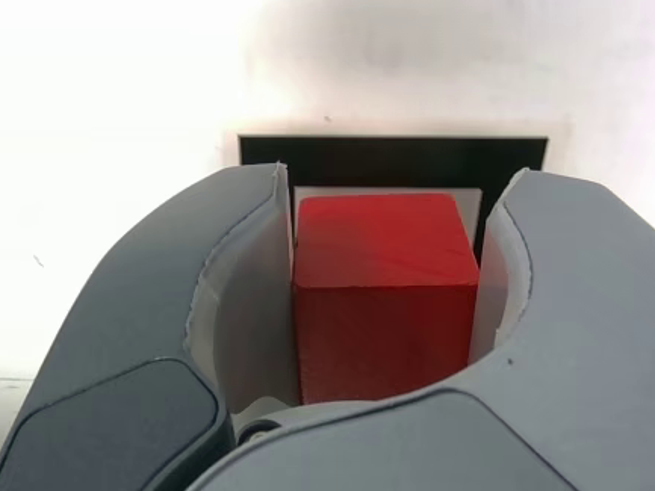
How far back from the lens is the spot at pixel (53, 62)? Tell me briefly.
Answer: It's about 17.3 cm away.
How far back from the lens is the spot at pixel (123, 160)? Tell me briefly.
Answer: It's about 19.0 cm away.
How far back from the lens is the spot at pixel (32, 319)? Tell me briefly.
Answer: It's about 22.5 cm away.
How far back from the lens is the spot at pixel (369, 3)? Tell me briefly.
Answer: It's about 16.7 cm away.
How far back from the lens is the spot at pixel (325, 49)? Tell me briefly.
Answer: It's about 17.3 cm away.
How far back from the lens is the spot at pixel (195, 145)? Tell me briefly.
Answer: It's about 18.8 cm away.
Quick one: depth of the spot at pixel (469, 33)? Tell me briefly.
Answer: Approximately 17.2 cm.
